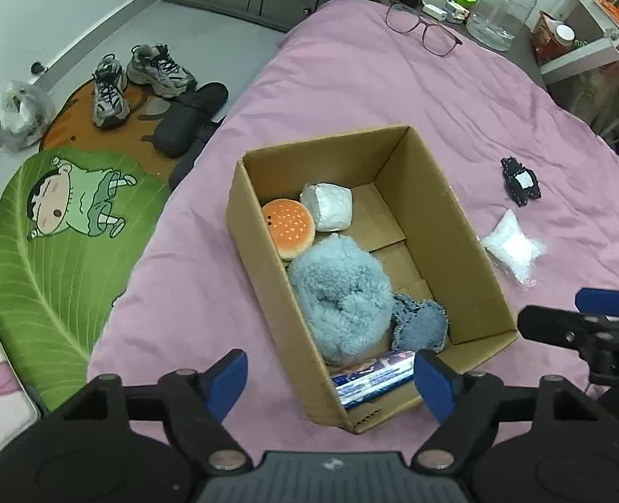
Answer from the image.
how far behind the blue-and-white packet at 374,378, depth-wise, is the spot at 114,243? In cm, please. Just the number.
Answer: 50.1
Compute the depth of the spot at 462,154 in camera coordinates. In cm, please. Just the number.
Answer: 42.0
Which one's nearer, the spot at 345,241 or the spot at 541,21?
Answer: spot at 345,241
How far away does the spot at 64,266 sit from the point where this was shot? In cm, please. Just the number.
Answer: 69.7
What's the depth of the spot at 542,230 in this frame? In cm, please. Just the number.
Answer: 39.9
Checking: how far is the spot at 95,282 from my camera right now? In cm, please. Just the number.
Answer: 70.2
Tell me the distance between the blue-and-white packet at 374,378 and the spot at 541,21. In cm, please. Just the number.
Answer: 101.6
